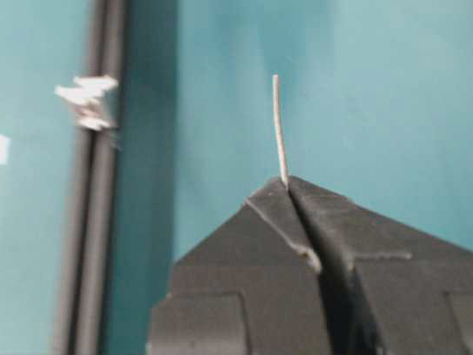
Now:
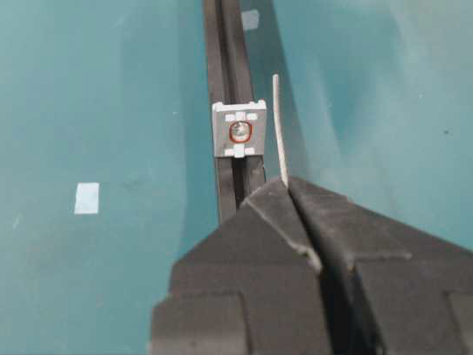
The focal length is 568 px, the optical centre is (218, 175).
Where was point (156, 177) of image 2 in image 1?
[50, 132]
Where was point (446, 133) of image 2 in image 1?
[302, 96]
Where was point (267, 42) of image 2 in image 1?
[168, 2]
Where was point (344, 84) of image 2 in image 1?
[226, 47]
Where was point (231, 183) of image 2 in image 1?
[83, 149]
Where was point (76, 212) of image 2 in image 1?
out of view
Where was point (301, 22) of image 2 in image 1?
out of view
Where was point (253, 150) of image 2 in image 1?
[104, 122]
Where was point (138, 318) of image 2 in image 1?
[19, 249]
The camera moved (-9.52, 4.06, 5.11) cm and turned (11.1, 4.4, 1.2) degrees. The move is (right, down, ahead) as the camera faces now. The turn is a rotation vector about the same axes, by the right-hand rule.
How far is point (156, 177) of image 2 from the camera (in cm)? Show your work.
Match in image 1: (50, 132)
Lens distortion: small
Corrected for the turn = (50, 132) rotated by (-11.1, -4.4, -1.2) degrees = (1, 247)
Shift in x = 1 − 156 = -155 px
Pixels from centre = 1 − 218 = -217 px
Depth = (focal length × move right − pixels from centre × move ahead) ÷ shift = (568 × (-9.52) − (-217) × 5.11) ÷ (-155) = (-5407.36 − (-1108.87)) ÷ (-155) = -4298.49 ÷ (-155) = 27.7 cm
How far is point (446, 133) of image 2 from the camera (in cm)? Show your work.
Match in image 1: (302, 96)
Lens distortion: small
Corrected for the turn = (302, 96) rotated by (-11.1, -4.4, -1.2) degrees = (257, 206)
Shift in x = 257 − 446 = -189 px
Pixels from centre = 257 − 218 = 39 px
Depth = (focal length × move right − pixels from centre × move ahead) ÷ shift = (568 × (-9.52) − 39 × 5.11) ÷ (-189) = (-5407.36 − 199.29) ÷ (-189) = -5606.65 ÷ (-189) = 29.7 cm
